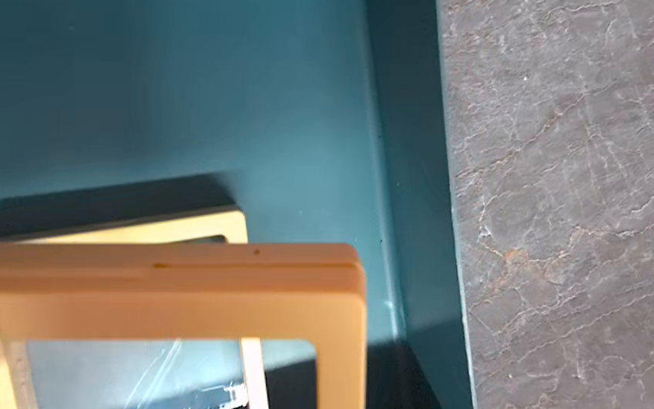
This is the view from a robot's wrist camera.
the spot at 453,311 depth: 174 millimeters
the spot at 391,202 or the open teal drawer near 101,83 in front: The open teal drawer near 101,83
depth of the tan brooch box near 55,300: 75 millimeters
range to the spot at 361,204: 216 millimeters
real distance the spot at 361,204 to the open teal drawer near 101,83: 106 millimeters
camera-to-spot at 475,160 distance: 306 millimeters
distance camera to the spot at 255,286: 79 millimeters
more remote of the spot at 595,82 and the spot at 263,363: The spot at 595,82
